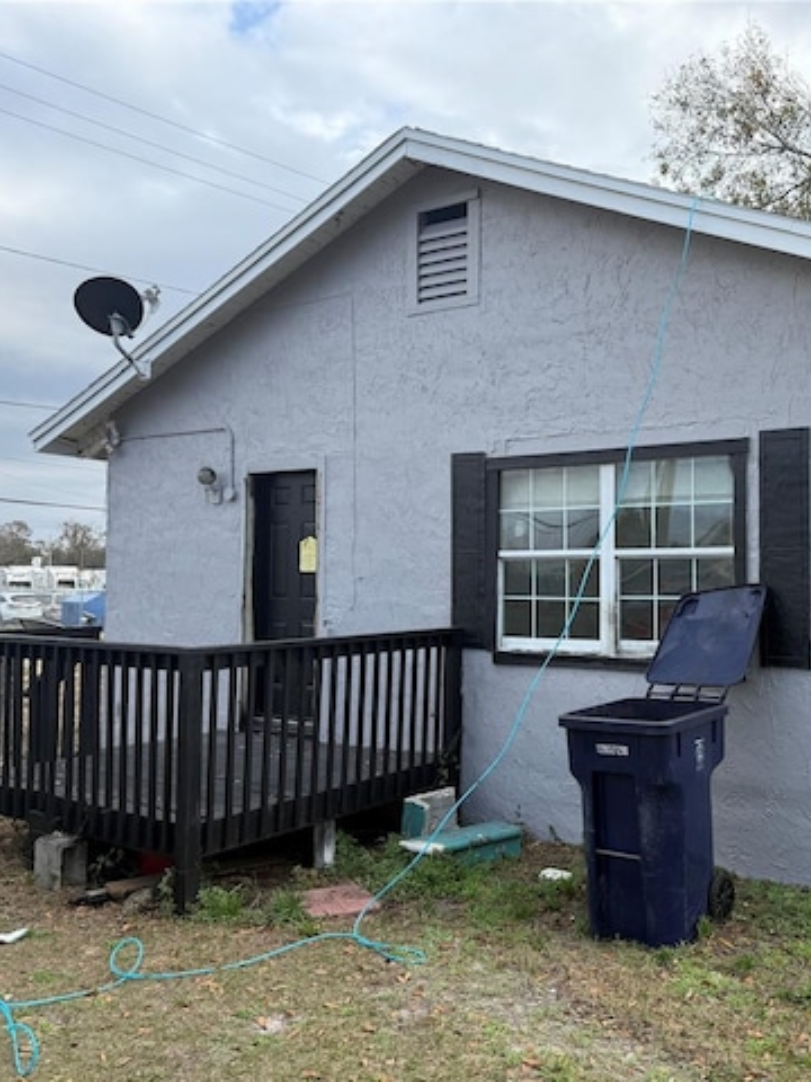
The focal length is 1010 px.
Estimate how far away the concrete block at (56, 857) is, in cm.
572.7
